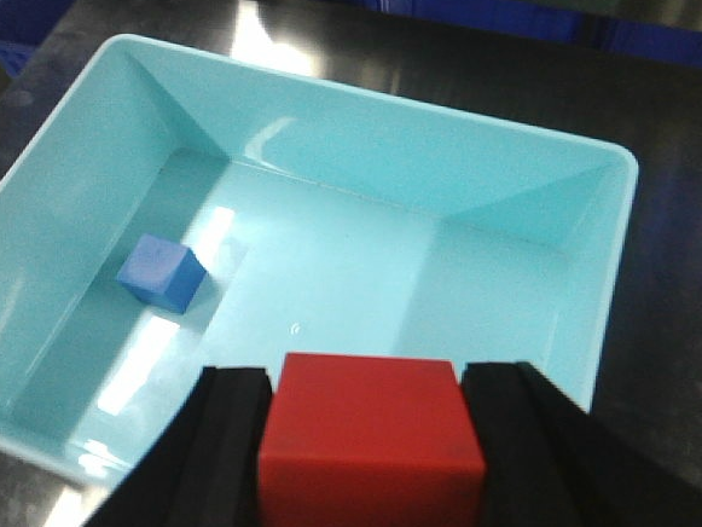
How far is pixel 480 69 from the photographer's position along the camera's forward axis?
0.472 meters

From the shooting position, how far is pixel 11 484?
1.144ft

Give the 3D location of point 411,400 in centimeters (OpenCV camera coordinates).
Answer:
(1.1, 2.4, 10.6)

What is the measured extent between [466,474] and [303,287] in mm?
300

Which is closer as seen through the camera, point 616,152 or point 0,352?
point 616,152

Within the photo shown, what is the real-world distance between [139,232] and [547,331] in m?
0.277

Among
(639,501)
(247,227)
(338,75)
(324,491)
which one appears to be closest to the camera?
(639,501)

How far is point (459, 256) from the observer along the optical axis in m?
0.390

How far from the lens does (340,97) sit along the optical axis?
0.338 meters

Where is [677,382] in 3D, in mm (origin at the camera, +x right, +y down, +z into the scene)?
(189, 69, 348)

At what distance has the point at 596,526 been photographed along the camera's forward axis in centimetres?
7.3

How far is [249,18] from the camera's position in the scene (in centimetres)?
51.7

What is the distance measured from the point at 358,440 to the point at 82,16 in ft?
1.829

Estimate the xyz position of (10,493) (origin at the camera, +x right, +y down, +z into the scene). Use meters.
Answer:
(-0.190, 0.129, 0.346)

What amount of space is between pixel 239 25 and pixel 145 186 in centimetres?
18.0

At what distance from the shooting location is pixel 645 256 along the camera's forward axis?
0.386m

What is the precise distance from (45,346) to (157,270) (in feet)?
0.295

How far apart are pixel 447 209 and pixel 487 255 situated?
40mm

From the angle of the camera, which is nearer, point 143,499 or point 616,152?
point 143,499

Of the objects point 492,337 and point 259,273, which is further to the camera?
point 259,273

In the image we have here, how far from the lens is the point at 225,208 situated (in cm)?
42.1

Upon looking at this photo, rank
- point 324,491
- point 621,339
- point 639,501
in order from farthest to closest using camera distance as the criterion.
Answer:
point 621,339 → point 324,491 → point 639,501

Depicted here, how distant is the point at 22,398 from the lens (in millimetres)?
367
